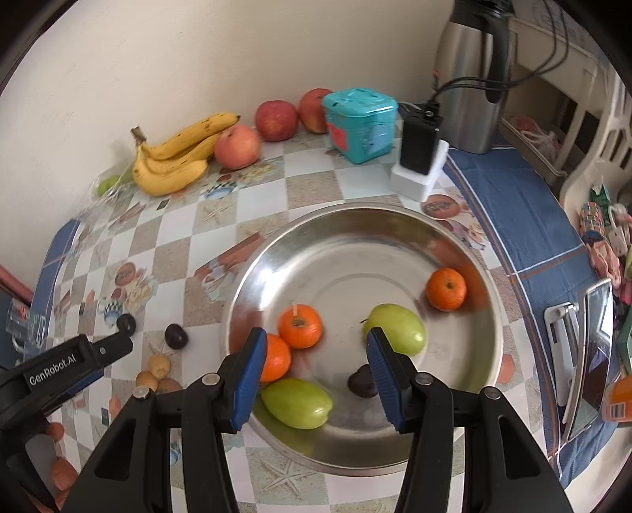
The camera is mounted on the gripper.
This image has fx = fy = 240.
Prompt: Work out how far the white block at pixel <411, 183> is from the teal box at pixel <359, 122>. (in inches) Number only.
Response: 3.7

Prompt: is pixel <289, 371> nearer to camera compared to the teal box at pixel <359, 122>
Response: Yes.

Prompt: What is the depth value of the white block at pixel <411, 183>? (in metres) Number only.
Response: 0.247

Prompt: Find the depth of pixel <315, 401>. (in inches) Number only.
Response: 6.1

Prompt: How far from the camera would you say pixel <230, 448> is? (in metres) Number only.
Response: 0.166

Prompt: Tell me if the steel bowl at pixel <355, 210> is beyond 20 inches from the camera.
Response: No.

